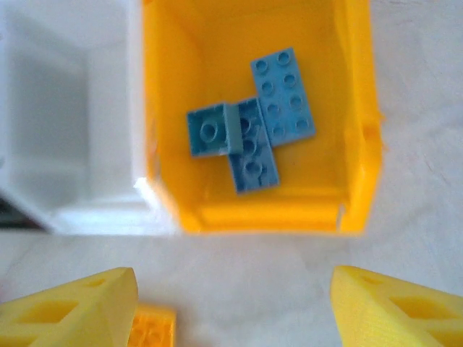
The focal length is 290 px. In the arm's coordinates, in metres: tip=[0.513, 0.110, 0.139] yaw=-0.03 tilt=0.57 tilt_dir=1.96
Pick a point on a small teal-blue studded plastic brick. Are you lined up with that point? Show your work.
Small teal-blue studded plastic brick: pixel (286, 113)
Where the gripper would land: (269, 235)
Gap right in the image ≈ 0.013 m
Gap up in the image ≈ 0.082 m
Image right, in the arm's axes = (cos(yaw), sin(yaw)) = (cos(-0.03), sin(-0.03)) = (1.000, -0.030)
Image up, in the arm's axes = (-sin(yaw), cos(yaw)) = (0.030, 1.000)
Move = gap right × image right + gap up × image up = 0.013 × (1.000, -0.030) + 0.082 × (0.030, 1.000) = (0.015, 0.082) m
Goal = tip + move = (0.513, 0.110) + (0.015, 0.082) = (0.528, 0.192) m
Length of the move = √(0.015² + 0.082²) = 0.083 m
Lined up (within 0.02 m)? 0.083 ≥ 0.02, so no
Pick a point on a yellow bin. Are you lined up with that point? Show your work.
Yellow bin: pixel (203, 43)
Where the gripper would land: (269, 235)
Gap right in the image ≈ -0.052 m
Gap up in the image ≈ 0.147 m
Image right, in the arm's axes = (cos(yaw), sin(yaw)) = (cos(-0.03), sin(-0.03)) = (1.000, -0.030)
Image up, in the arm's axes = (-sin(yaw), cos(yaw)) = (0.030, 1.000)
Move = gap right × image right + gap up × image up = -0.052 × (1.000, -0.030) + 0.147 × (0.030, 1.000) = (-0.048, 0.149) m
Goal = tip + move = (0.513, 0.110) + (-0.048, 0.149) = (0.465, 0.259) m
Length of the move = √((-0.048)² + 0.149²) = 0.157 m
Lined up (within 0.02 m)? 0.157 ≥ 0.02, so no
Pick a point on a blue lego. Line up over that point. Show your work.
Blue lego: pixel (214, 128)
Where the gripper would land: (269, 235)
Gap right in the image ≈ -0.035 m
Gap up in the image ≈ 0.072 m
Image right, in the arm's axes = (cos(yaw), sin(yaw)) = (cos(-0.03), sin(-0.03)) = (1.000, -0.030)
Image up, in the arm's axes = (-sin(yaw), cos(yaw)) = (0.030, 1.000)
Move = gap right × image right + gap up × image up = -0.035 × (1.000, -0.030) + 0.072 × (0.030, 1.000) = (-0.033, 0.073) m
Goal = tip + move = (0.513, 0.110) + (-0.033, 0.073) = (0.480, 0.183) m
Length of the move = √((-0.033)² + 0.073²) = 0.080 m
Lined up already (within 0.02 m)? 0.080 ≥ 0.02, so no
